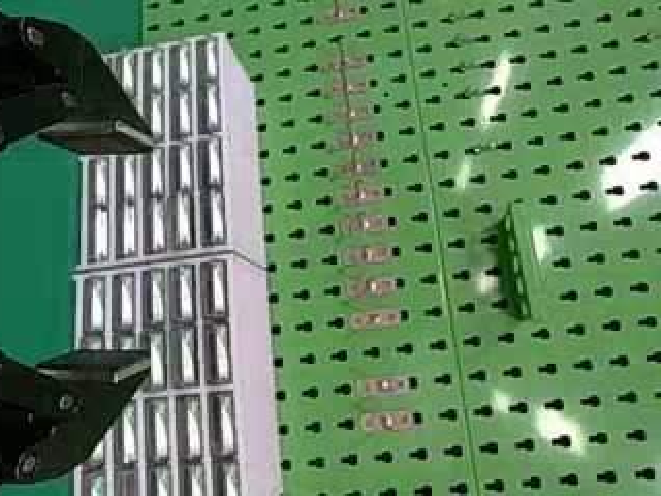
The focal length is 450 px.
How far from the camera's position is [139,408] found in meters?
0.552

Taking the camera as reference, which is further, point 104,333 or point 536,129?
point 536,129

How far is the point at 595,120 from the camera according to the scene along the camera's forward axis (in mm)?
692

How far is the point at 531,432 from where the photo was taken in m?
0.614

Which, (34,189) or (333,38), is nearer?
(34,189)

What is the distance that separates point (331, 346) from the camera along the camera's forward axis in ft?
2.243

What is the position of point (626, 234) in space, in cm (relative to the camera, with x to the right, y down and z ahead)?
(44.3, -2.0, 64.9)

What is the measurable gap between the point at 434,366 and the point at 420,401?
55mm

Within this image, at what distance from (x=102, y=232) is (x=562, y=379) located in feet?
2.214

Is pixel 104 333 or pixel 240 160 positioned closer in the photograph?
pixel 104 333

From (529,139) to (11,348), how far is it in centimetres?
75.6

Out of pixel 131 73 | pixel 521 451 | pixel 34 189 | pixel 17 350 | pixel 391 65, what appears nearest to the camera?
pixel 17 350

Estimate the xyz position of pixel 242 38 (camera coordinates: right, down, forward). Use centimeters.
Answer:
(-16.2, -38.9, 83.1)

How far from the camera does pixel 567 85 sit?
2.334 feet

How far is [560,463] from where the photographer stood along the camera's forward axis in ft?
1.968

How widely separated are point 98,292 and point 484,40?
0.732 metres

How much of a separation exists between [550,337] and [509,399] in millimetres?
108

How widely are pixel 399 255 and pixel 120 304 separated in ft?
1.345

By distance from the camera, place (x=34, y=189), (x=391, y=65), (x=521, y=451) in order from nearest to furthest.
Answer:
(x=34, y=189) → (x=521, y=451) → (x=391, y=65)

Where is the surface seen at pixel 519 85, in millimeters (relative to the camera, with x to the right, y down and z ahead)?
(314, -269, 731)

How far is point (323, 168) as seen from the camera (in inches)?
29.59

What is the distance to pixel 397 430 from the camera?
0.643 metres

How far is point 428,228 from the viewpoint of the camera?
0.699 m
